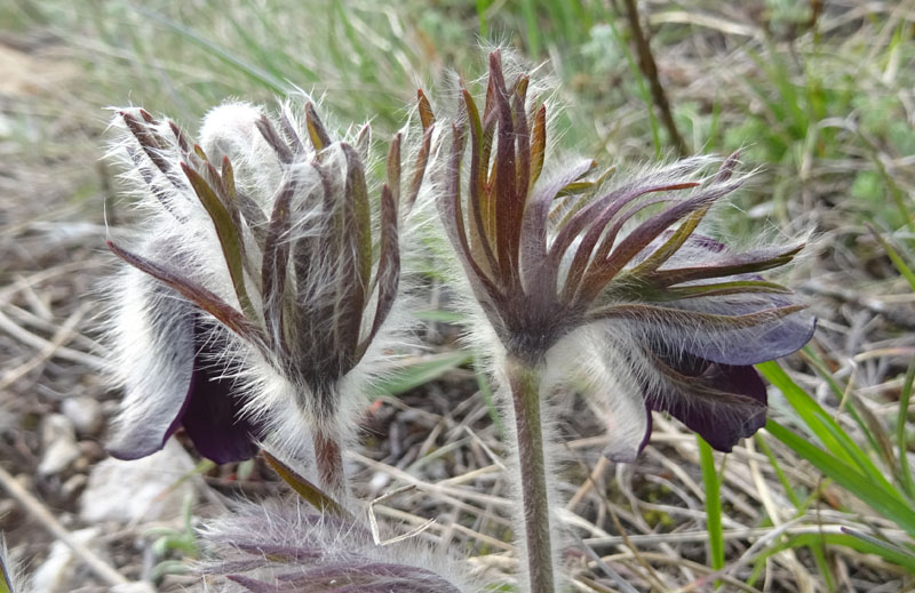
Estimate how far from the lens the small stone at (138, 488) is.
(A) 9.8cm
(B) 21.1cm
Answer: (B)
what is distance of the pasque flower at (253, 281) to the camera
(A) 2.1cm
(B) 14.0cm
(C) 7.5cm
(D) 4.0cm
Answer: (B)
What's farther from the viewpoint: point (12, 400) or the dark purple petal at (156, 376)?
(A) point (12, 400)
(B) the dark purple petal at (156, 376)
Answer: (A)
